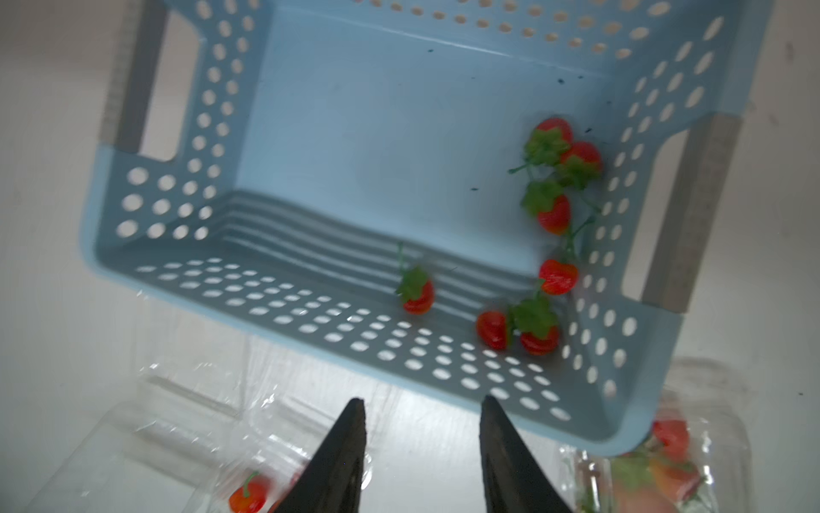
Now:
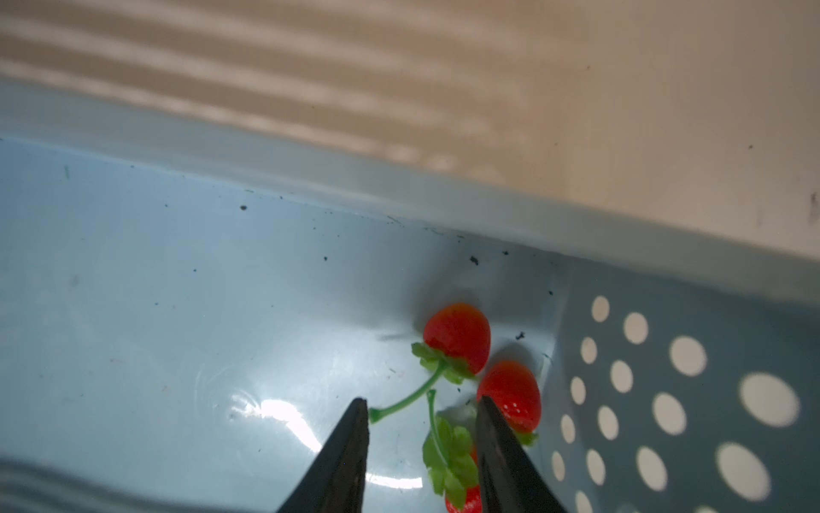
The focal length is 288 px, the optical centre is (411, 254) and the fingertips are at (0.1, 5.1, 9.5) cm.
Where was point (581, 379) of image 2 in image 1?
[631, 127]
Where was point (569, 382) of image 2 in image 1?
[622, 132]
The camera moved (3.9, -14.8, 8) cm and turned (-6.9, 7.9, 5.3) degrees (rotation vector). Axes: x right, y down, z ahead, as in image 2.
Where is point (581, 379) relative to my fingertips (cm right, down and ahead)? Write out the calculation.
Match in image 1: (631, 127)
Lens distortion: small, but non-square pixels can throw off triangulation
Estimated depth ≈ 11.0 cm
Right of the camera ≈ 6.5 cm
Down from the camera ≈ 4.5 cm
From the fingertips = (right, down, depth) - fingertips = (6.5, 4.5, 11.0) - (0.1, 5.1, 9.5) = (6.4, -0.6, 1.5) cm
Between the fingers? no
